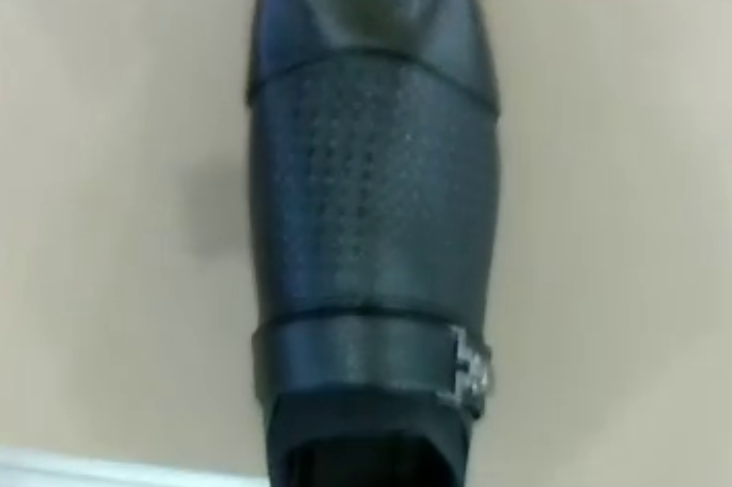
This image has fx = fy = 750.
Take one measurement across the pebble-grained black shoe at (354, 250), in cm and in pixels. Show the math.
Real span ≈ 7.7 cm
Edge pixels: (256, 250), (491, 250)
Span in the image = 491 − 256 = 235 px
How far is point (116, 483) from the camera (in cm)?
53.9
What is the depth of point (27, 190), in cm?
27.4
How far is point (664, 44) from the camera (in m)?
0.25
